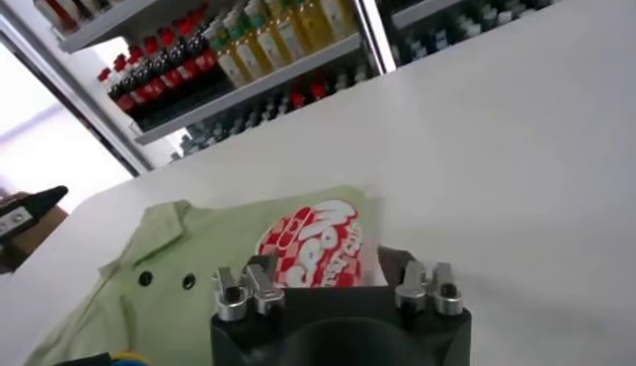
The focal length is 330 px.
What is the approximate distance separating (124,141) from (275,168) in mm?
2050

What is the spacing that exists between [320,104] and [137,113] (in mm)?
975

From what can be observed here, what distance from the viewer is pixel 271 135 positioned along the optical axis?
20.02 inches

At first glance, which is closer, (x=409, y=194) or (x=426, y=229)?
(x=426, y=229)

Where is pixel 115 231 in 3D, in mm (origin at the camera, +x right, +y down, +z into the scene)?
(-321, 69, 510)

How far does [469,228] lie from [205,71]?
1.050 metres

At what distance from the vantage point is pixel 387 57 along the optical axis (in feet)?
2.876

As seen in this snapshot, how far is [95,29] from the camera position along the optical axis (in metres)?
1.023

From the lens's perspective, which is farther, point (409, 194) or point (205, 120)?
point (205, 120)

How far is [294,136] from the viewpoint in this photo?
471mm

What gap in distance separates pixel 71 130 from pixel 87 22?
1399mm

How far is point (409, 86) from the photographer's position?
43.1cm

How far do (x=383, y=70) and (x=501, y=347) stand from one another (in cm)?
81.9

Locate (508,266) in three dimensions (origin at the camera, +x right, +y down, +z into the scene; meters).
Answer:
(0.119, 0.050, 0.209)

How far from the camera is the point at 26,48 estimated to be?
68.87 inches

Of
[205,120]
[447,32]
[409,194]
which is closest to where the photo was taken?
[409,194]

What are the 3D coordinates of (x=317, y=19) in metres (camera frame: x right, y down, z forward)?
(-0.012, -0.489, 0.959)

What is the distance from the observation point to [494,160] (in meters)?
0.276

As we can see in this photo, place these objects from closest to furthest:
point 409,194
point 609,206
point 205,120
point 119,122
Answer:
point 609,206
point 409,194
point 205,120
point 119,122

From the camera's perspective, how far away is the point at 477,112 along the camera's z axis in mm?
331

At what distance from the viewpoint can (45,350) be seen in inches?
14.00

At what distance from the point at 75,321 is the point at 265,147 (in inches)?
12.20

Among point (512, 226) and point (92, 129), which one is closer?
point (512, 226)
